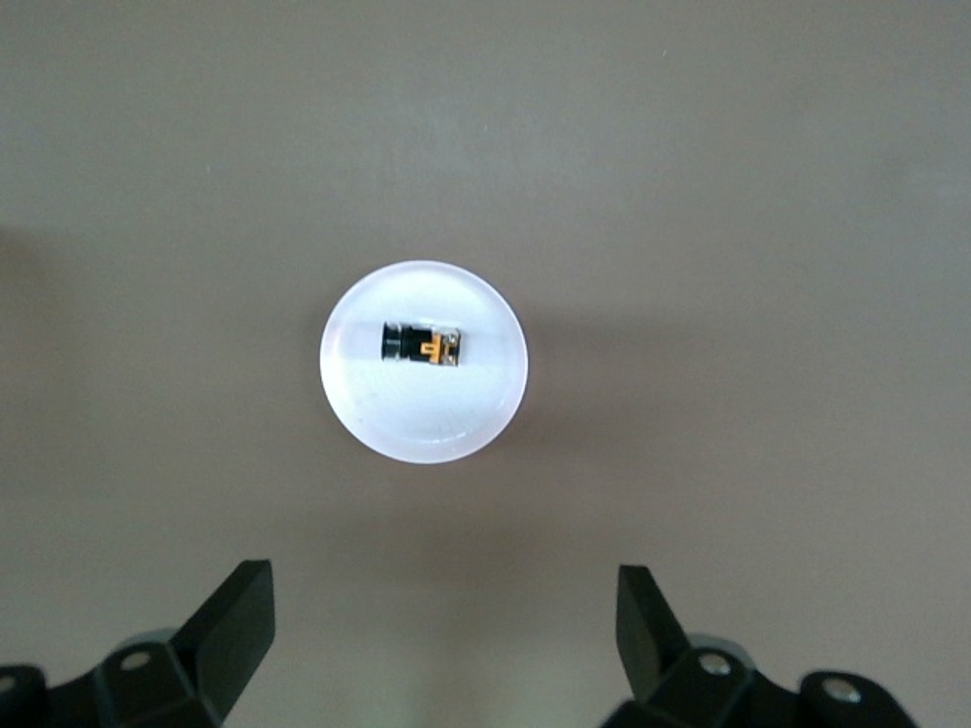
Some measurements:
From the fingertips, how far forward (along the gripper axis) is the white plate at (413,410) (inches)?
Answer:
15.0 inches
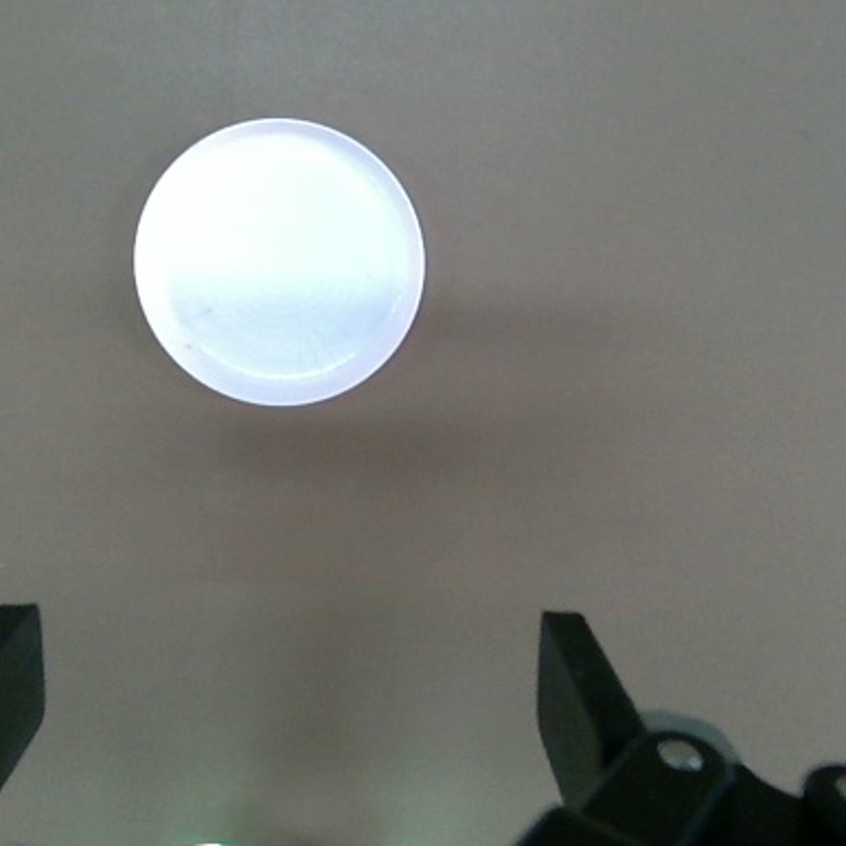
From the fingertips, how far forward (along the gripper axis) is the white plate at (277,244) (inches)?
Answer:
15.6 inches
